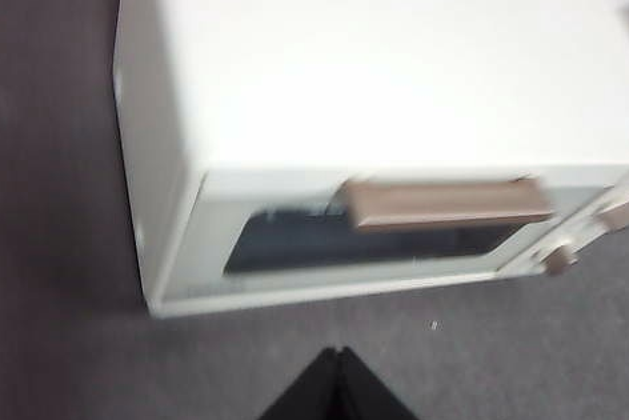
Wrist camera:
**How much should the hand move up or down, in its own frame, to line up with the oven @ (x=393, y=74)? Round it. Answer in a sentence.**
The up/down move of the end effector in its own frame that lines it up with the oven @ (x=393, y=74) is 4 cm up.

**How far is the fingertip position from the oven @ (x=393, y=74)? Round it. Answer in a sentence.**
The straight-line distance between the gripper tips and the oven @ (x=393, y=74) is 26 cm.

